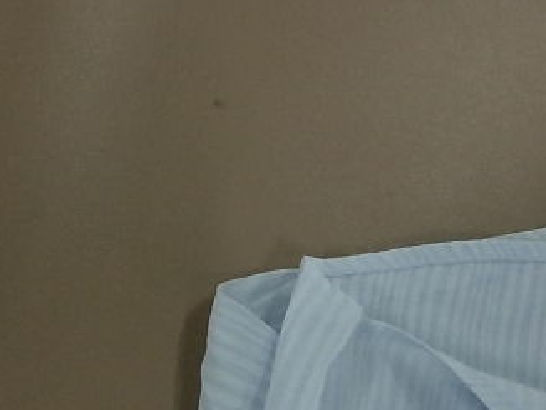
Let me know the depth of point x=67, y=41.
277 mm.
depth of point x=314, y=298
266 mm.
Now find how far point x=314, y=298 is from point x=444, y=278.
50 mm.
